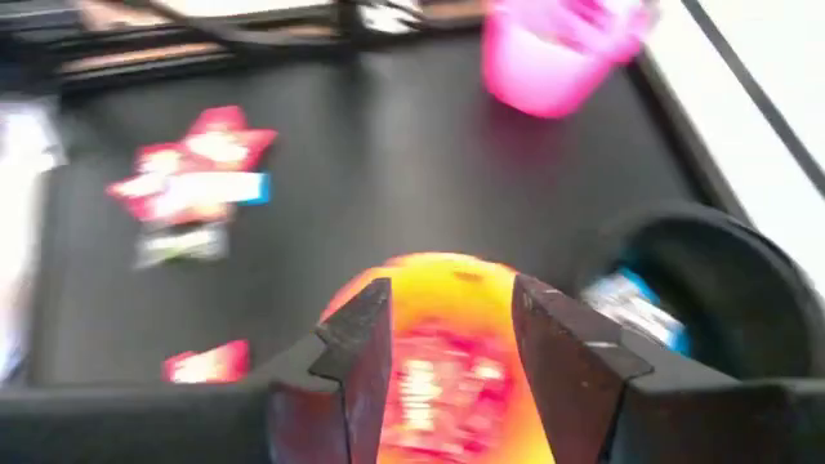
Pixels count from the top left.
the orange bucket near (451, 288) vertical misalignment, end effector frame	10.7 cm down
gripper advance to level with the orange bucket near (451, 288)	20.6 cm
